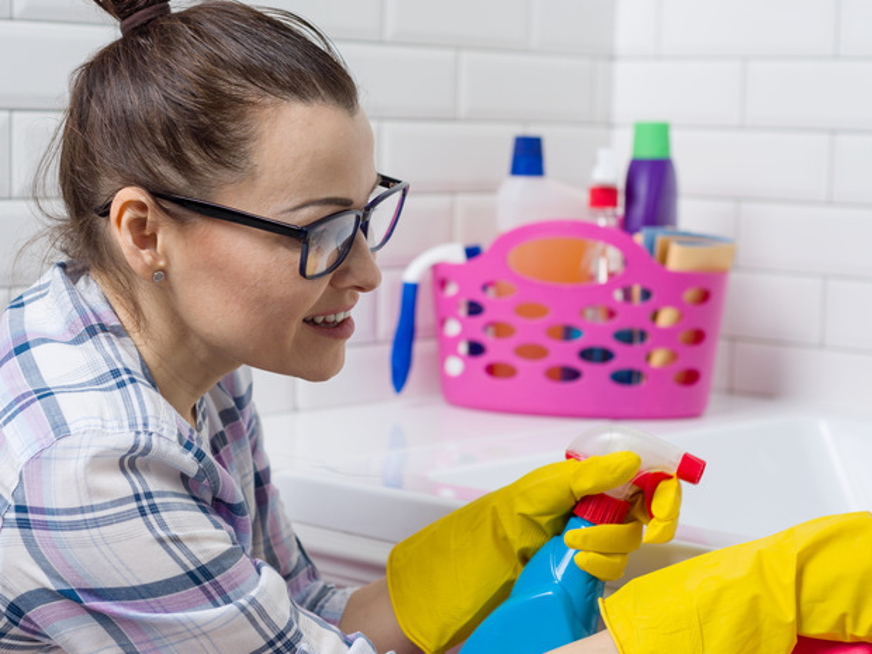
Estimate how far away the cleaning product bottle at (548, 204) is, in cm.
164.2
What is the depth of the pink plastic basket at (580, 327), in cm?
156.8
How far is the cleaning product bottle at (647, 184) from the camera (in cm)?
164.5
